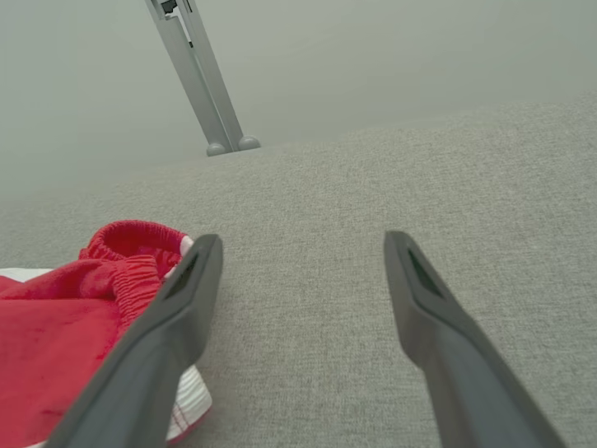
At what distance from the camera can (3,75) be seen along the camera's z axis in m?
0.721

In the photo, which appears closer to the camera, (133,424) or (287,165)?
(133,424)

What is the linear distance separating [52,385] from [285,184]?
0.216 m

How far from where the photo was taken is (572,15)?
1.968 feet

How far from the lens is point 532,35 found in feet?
2.040

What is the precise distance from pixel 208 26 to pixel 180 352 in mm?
679

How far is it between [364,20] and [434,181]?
441mm

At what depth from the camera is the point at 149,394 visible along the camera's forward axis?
66 millimetres

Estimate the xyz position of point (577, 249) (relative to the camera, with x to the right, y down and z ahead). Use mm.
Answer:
(149, 13, 218)

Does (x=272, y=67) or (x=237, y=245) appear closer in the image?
(x=237, y=245)

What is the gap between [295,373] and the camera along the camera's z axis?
0.199 meters

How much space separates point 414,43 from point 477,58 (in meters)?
0.106

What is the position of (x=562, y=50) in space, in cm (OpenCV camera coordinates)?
(41.7, -27.5, 63.3)

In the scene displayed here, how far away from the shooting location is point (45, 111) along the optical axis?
0.763m

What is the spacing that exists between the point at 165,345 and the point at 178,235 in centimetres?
18.1

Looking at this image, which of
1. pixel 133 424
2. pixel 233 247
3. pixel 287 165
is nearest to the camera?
pixel 133 424

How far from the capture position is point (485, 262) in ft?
0.735

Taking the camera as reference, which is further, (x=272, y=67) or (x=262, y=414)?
(x=272, y=67)

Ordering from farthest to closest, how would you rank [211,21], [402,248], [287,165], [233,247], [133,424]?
[211,21] → [287,165] → [233,247] → [402,248] → [133,424]

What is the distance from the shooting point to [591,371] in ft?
0.555

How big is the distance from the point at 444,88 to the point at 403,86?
68mm

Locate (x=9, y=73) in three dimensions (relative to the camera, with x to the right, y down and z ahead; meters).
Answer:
(-0.539, -0.280, 0.719)

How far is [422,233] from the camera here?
252 mm
